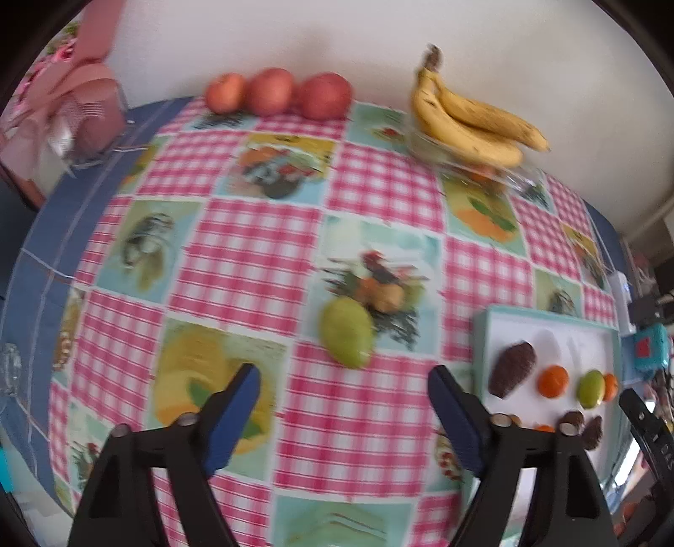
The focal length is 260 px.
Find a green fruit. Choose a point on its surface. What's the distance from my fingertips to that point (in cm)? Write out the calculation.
Where the fingertips would meet: pixel (340, 363), depth ≈ 13.1 cm
Green fruit: pixel (345, 327), depth ≈ 17.4 cm
Forward = object depth − fingertip depth = 17.4 − 13.1 = 4.3 cm
Right of the fingertips ≈ 0.3 cm
Down from the fingertips ≈ -1.3 cm
Straight-line distance = √(forward² + right² + down²) = √(4.3² + 0.3² + (-1.3)²) = 4.5 cm
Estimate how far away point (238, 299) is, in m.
0.21
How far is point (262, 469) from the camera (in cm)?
16.1
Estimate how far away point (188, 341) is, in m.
0.19
